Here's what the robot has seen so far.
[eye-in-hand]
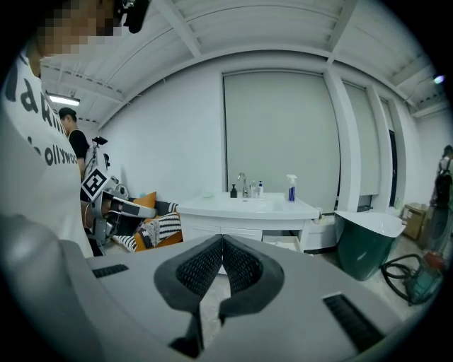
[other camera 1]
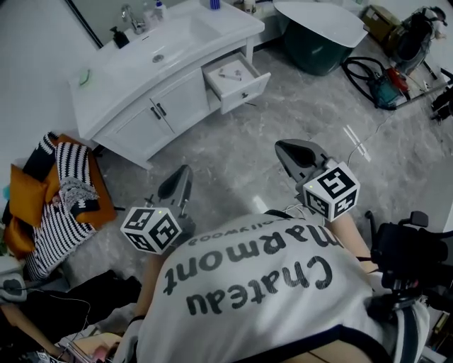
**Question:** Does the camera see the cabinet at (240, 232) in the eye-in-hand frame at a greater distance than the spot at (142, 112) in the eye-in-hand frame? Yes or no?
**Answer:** No.

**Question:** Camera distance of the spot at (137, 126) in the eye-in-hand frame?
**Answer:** Its depth is about 1.51 meters.

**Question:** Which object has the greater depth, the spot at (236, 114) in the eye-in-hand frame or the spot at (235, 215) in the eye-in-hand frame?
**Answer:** That's the spot at (236, 114) in the eye-in-hand frame.

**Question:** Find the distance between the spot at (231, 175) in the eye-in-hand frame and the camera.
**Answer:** About 1.33 meters.

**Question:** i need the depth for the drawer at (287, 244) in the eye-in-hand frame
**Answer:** Roughly 0.64 meters.

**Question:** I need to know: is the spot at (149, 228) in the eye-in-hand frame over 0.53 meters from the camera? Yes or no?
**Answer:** Yes.

